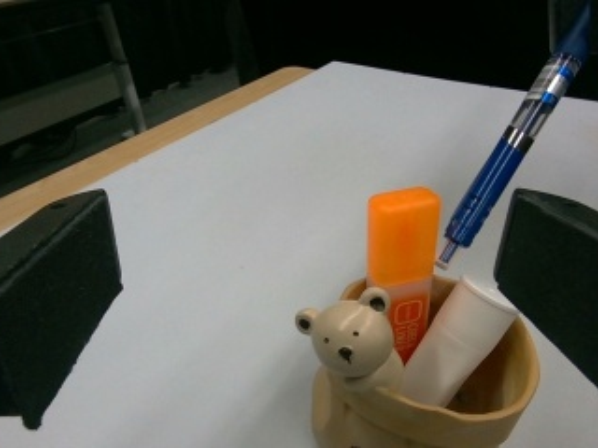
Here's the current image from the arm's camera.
Along the optical axis, the blue pen at [503, 168] lies beyond the bear cup at [427, 422] by 2.1 cm.
Along the optical axis, the spot at pixel [337, 56] lies beyond the spot at pixel [469, 105] by 68.5 cm.
Along the optical axis, the spot at pixel [94, 114] lies beyond the spot at pixel [193, 295] by 182.5 cm.
Along the optical axis, the spot at pixel [10, 62] lies beyond the spot at pixel [30, 297] by 159.6 cm.
The z-distance from the camera to the spot at pixel [303, 157] is 43.1 cm.
Measured in 3D, the distance from the blue pen at [503, 168] to the bear cup at [427, 422] is 9.8 cm.
Between the spot at pixel [469, 105] and the spot at pixel [193, 295], the distance is 42.2 cm.
